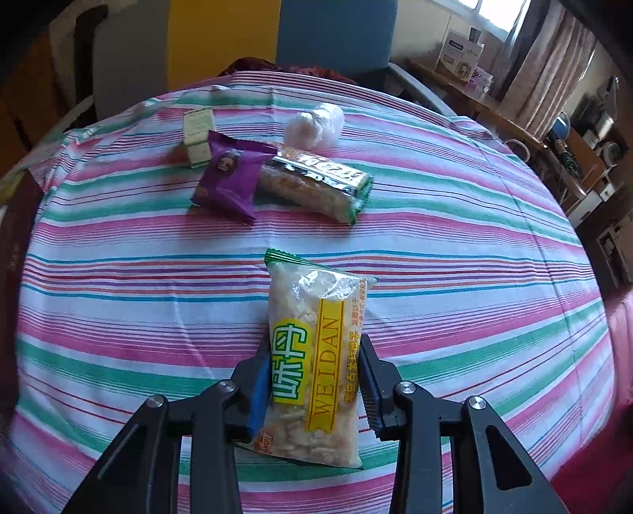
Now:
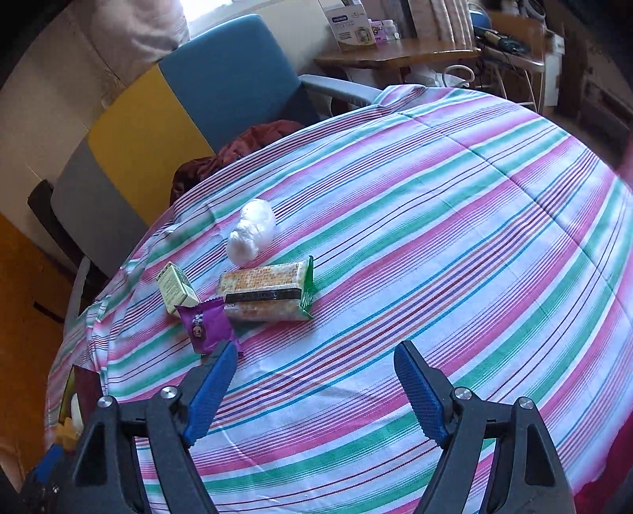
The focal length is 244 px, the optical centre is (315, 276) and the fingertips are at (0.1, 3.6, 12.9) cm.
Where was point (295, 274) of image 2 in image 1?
[356, 177]
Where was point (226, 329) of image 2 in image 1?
[249, 187]
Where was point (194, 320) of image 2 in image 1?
[228, 151]
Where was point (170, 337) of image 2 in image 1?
[160, 176]
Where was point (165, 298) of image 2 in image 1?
[188, 132]
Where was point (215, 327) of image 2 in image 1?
[246, 174]
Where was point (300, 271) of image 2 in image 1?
[361, 178]
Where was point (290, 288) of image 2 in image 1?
[348, 184]
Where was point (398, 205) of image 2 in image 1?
[451, 190]
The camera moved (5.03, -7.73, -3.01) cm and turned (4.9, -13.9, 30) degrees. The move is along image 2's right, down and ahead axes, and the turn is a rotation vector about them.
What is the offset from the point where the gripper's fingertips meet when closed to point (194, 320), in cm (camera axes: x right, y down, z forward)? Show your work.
In image 1: (228, 151)
Lens distortion: too large to triangulate
Depth: about 18.8 cm
Right of the camera: about -10.3 cm
Down from the camera: about 3.7 cm
From the fingertips = (right, down, depth) - fingertips = (-10.3, 3.7, 18.8) - (0.1, 3.6, 12.9) = (-10.4, 0.1, 5.9) cm
Between the fingers? no
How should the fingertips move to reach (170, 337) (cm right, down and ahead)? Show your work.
In image 1: (160, 176)
Lens distortion: too large to triangulate
Depth: about 24.6 cm
Right of the camera: about -17.1 cm
Down from the camera: about 7.2 cm
From the fingertips = (right, down, depth) - fingertips = (-17.1, 7.2, 24.6) - (0.1, 3.6, 12.9) = (-17.2, 3.6, 11.7) cm
Between the fingers? no
